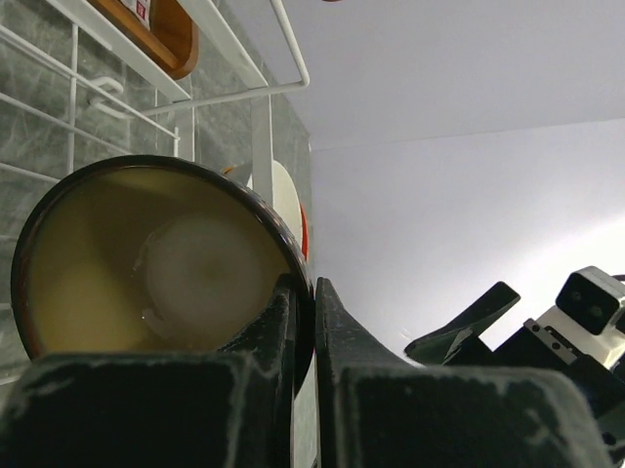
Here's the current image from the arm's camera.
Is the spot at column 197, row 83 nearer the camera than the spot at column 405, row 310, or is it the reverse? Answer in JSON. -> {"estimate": "spot at column 197, row 83"}
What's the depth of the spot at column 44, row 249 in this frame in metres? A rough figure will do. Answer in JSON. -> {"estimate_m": 0.15}
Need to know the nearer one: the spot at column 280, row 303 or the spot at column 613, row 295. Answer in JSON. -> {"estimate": "spot at column 280, row 303"}
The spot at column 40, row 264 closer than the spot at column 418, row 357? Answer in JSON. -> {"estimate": true}
